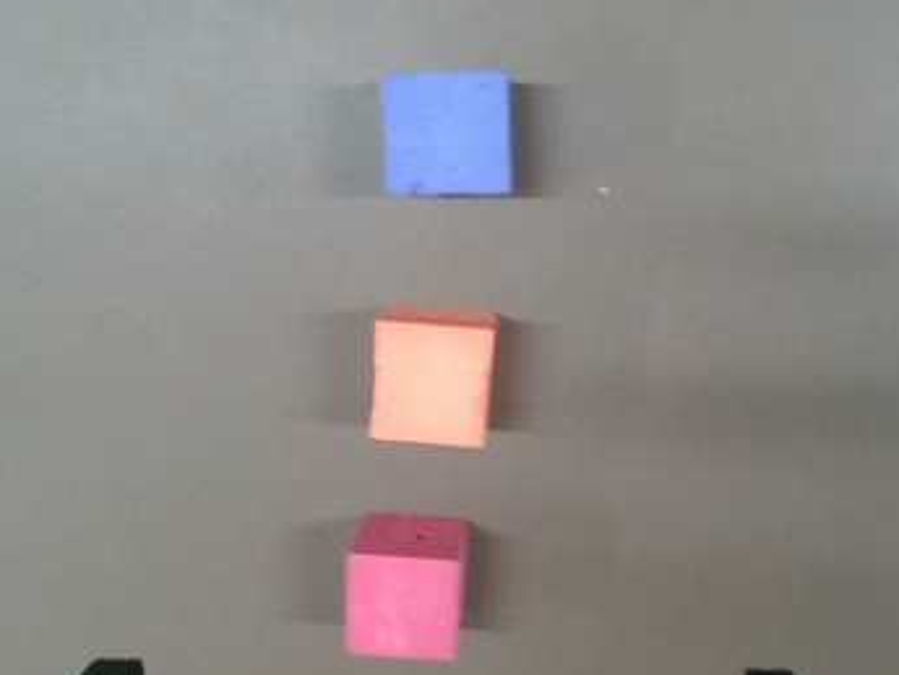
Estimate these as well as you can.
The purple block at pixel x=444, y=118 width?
0.061 m
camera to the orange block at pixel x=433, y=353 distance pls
0.514 m
